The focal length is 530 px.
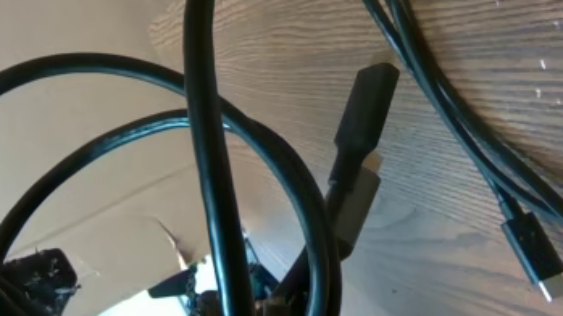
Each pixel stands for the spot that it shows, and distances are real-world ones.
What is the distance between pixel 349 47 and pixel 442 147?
6.7 centimetres

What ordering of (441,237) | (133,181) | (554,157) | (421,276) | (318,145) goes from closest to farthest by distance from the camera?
(554,157), (441,237), (421,276), (318,145), (133,181)

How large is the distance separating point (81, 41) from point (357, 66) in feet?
2.063

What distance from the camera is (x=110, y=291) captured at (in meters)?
0.828

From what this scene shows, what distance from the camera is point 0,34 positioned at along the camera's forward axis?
0.731 metres

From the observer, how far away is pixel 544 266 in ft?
0.618

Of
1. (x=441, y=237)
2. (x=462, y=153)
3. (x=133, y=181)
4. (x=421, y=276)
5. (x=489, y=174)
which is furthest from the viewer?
(x=133, y=181)

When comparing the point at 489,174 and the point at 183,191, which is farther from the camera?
the point at 183,191

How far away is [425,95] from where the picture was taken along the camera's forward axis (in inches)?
8.64

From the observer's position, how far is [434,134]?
227 mm

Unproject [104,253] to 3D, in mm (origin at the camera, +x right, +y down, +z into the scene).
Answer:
(-278, 150, 818)

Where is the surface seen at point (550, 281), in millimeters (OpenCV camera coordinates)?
(95, 43, 192)

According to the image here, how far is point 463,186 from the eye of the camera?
0.228 meters

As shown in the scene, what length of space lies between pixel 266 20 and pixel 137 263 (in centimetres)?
61.3

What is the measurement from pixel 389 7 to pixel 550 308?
0.137 meters

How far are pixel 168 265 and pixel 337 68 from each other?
0.657 meters

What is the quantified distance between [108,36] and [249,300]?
77.3cm

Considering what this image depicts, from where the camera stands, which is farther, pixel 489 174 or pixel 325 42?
pixel 325 42

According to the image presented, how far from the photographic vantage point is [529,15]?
0.501ft

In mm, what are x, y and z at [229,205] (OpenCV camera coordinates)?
(-9, 8, 92)

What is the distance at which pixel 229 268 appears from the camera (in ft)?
0.280

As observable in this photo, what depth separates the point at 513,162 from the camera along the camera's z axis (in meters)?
0.188
